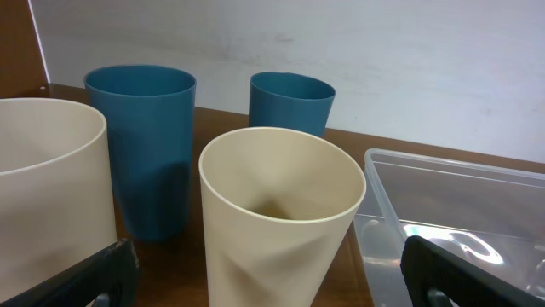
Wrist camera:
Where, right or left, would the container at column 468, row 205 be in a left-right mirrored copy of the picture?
left
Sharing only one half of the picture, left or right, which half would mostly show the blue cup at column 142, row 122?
left
